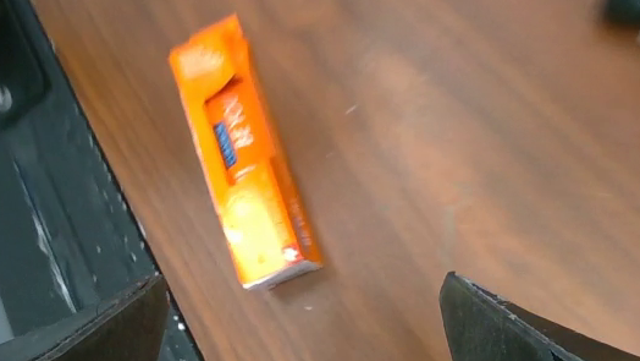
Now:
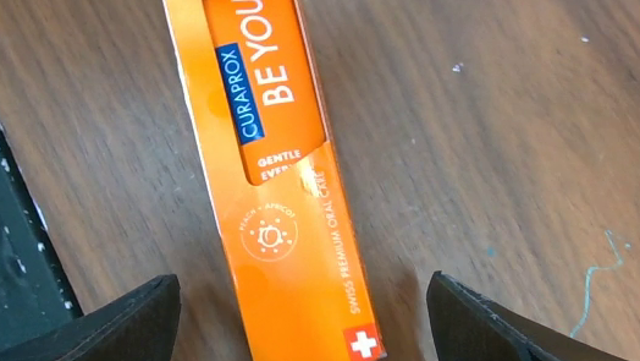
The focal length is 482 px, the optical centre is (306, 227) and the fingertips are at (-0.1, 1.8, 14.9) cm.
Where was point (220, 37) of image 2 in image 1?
[214, 120]
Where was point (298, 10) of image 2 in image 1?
[256, 97]
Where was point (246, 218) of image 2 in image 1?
[229, 202]
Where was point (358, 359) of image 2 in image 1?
[289, 263]
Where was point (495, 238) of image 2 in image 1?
[386, 201]
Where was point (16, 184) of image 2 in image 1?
[130, 215]
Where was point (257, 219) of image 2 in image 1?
[234, 201]
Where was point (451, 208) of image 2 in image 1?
[357, 188]
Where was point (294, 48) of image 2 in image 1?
[254, 116]
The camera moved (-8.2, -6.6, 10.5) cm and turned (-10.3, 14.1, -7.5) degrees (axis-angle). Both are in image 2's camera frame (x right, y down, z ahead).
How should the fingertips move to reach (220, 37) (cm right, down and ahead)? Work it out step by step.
In image 1: (214, 120)
Lens distortion: small
Without the rotation = (214, 120) rotated by (10.3, -14.1, 7.5) degrees = (95, -11)
Disparity in x = 95 - 220 = -125 px
Pixels from centre = 95 - 306 = -211 px
Depth = (focal length · move right - pixels from centre · move ahead) / disparity = (482 · (-8.2) - (-211) · 10.5) / (-125) = (-3952.4 - (-2215.5)) / (-125) = -1736.9 / (-125) = 13.9 cm
Right of the camera = (x - centre x) · depth / focal length = (220 - 306) · 13.9 / 482 = -2.5 cm
Down from the camera = (y - centre y) · depth / focal length = (37 - 227) · 13.9 / 482 = -5.5 cm
From the fingertips = (right, down, depth) - fingertips = (-2.5, -5.5, 13.9) - (-0.1, 1.8, 14.9) = (-2.4, -7.3, -1.0) cm
Between the fingers? no
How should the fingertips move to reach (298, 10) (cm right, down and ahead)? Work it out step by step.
In image 1: (256, 97)
Lens distortion: small
Without the rotation = (256, 97) rotated by (10.3, -14.1, 7.5) degrees = (148, -27)
Disparity in x = 148 - 298 = -150 px
Pixels from centre = 148 - 306 = -158 px
Depth = (focal length · move right - pixels from centre · move ahead) / disparity = (482 · (-8.2) - (-158) · 10.5) / (-150) = (-3952.4 - (-1659)) / (-150) = -2293.4 / (-150) = 15.3 cm
Right of the camera = (x - centre x) · depth / focal length = (298 - 306) · 15.3 / 482 = -0.3 cm
Down from the camera = (y - centre y) · depth / focal length = (10 - 227) · 15.3 / 482 = -6.9 cm
From the fingertips = (right, down, depth) - fingertips = (-0.3, -6.9, 15.3) - (-0.1, 1.8, 14.9) = (-0.2, -8.7, 0.4) cm
Between the fingers? no
